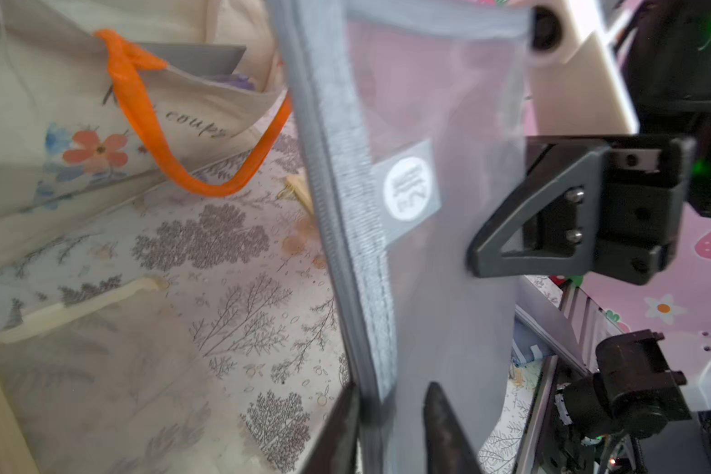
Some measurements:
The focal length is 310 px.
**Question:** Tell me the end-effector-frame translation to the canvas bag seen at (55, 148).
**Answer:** 0.251 meters left; 0.031 meters up; 0.161 meters forward

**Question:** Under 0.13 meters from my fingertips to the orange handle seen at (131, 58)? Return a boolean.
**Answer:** False

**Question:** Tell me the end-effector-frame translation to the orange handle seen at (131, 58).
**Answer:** 0.158 meters left; 0.086 meters up; 0.141 meters forward

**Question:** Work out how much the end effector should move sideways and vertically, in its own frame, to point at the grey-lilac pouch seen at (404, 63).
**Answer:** 0.002 meters right; 0.086 meters up

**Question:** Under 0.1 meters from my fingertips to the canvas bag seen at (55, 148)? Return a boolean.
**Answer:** False

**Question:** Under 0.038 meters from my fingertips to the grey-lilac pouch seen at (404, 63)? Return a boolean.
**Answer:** False

